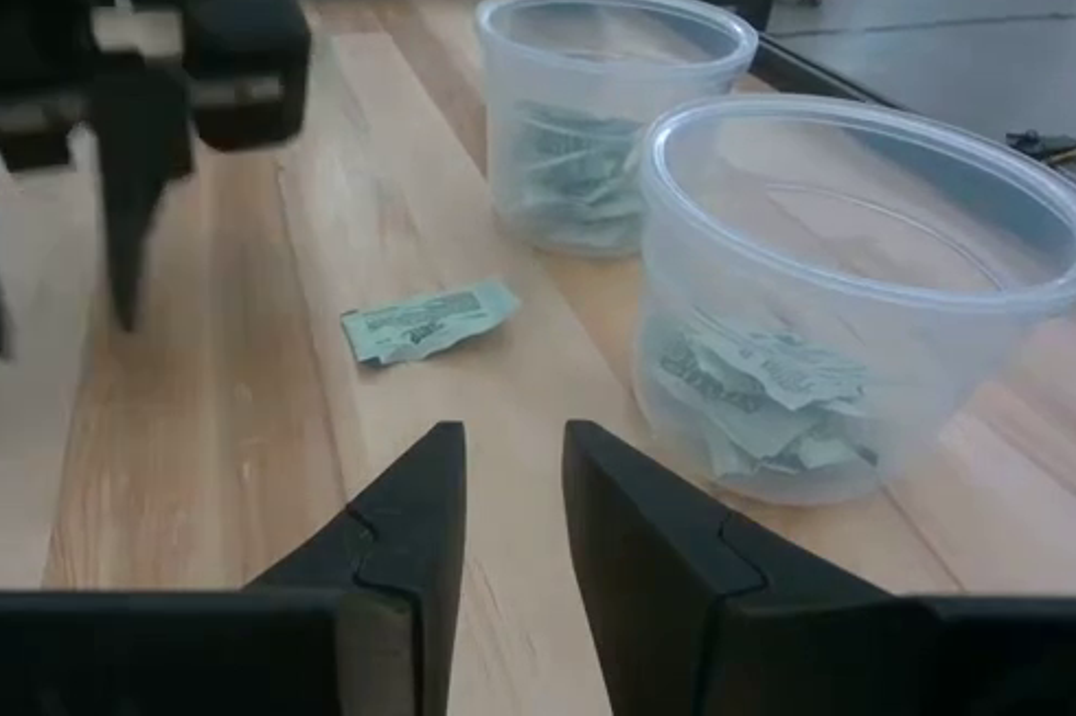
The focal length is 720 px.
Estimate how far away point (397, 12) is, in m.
0.580
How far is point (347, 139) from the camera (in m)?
0.391
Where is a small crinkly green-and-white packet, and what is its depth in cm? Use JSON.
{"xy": [404, 331], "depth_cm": 26.0}
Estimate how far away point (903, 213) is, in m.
0.217
